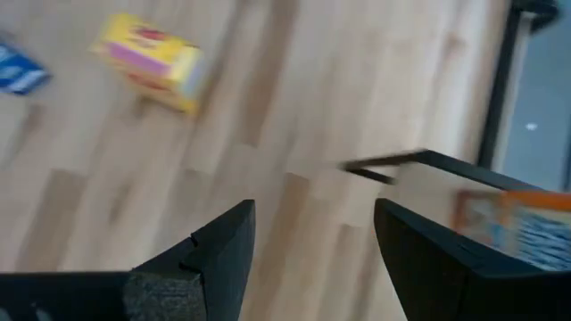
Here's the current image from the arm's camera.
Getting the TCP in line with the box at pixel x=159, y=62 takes 12 cm to the left and 5 cm up.
